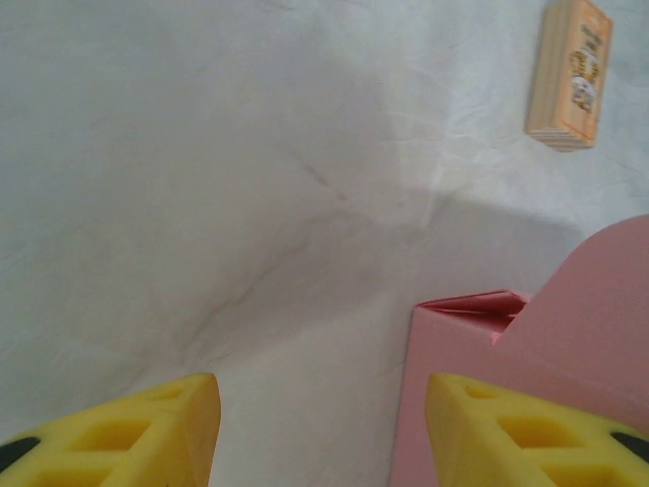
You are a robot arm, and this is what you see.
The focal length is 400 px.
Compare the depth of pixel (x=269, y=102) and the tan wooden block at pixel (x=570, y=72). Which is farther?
The tan wooden block at pixel (x=570, y=72) is further.
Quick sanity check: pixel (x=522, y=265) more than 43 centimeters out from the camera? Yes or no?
No.
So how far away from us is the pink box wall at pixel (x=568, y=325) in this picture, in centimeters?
Its depth is about 9.1 centimeters.
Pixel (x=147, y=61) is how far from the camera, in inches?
Roughly 4.1 inches from the viewpoint.
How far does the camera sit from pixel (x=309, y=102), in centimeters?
Roughly 12.6 centimeters from the viewpoint.
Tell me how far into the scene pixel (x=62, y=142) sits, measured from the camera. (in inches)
The camera is 3.8 inches from pixel (x=62, y=142).
